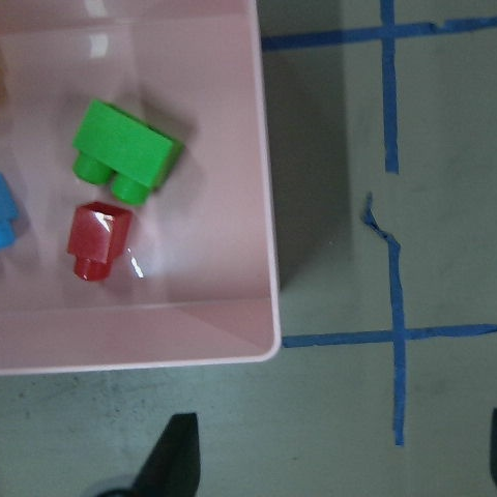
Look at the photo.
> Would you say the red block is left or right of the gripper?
left
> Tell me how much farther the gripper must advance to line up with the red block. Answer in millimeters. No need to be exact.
199
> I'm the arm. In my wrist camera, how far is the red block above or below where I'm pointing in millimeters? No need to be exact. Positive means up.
+58
